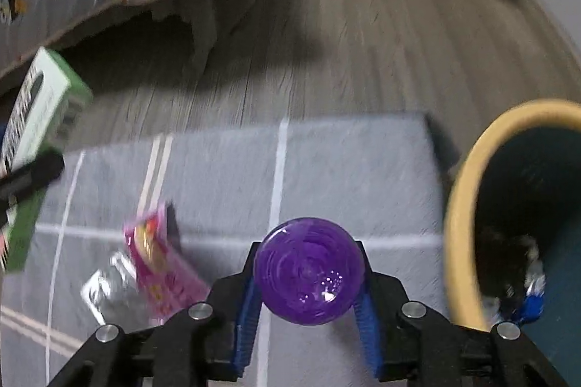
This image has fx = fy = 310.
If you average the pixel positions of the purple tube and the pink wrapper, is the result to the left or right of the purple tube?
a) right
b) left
b
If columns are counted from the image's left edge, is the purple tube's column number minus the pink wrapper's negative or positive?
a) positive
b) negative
a
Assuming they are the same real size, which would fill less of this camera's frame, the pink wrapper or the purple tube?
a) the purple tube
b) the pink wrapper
b
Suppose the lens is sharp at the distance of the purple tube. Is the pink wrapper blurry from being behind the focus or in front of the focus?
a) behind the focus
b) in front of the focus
a
